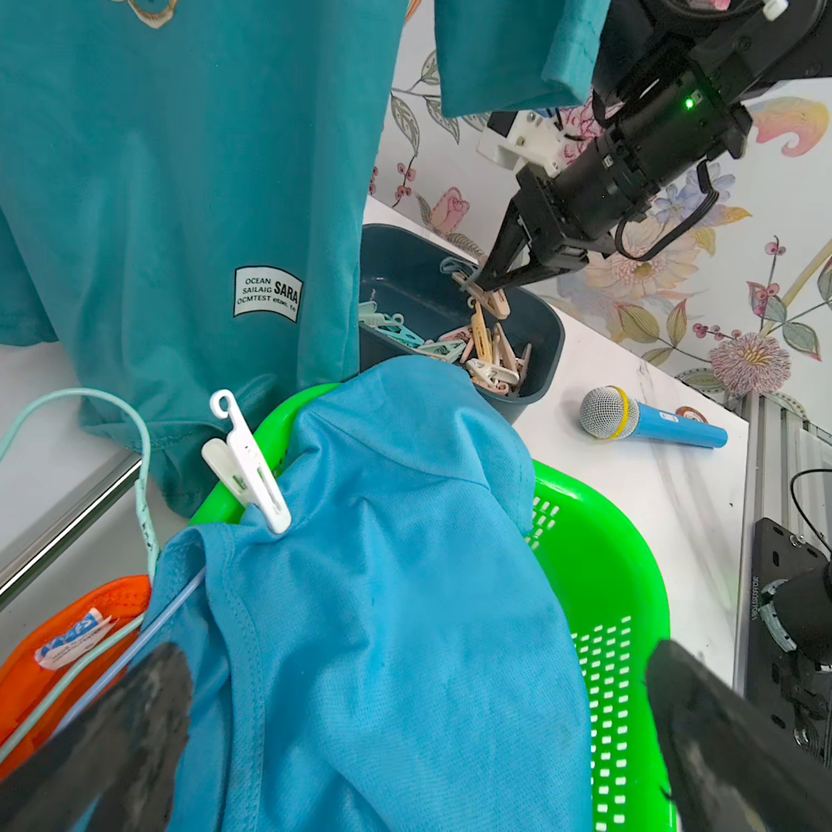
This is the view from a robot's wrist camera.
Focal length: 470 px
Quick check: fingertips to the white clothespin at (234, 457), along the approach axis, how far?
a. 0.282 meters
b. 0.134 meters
b
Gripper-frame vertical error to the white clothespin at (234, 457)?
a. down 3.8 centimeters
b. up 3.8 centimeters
a
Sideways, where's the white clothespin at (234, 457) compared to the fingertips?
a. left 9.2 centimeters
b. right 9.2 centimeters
a
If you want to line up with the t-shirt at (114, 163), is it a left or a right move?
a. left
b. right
a
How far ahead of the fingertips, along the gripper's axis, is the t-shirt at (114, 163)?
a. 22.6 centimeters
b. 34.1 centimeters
a
